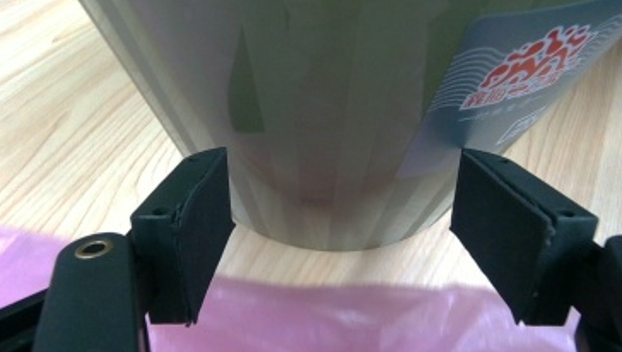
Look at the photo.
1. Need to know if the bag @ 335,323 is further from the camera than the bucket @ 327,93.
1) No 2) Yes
2
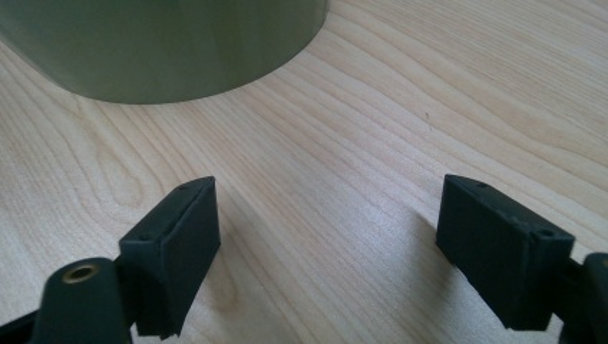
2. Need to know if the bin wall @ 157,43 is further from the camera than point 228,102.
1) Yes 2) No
2
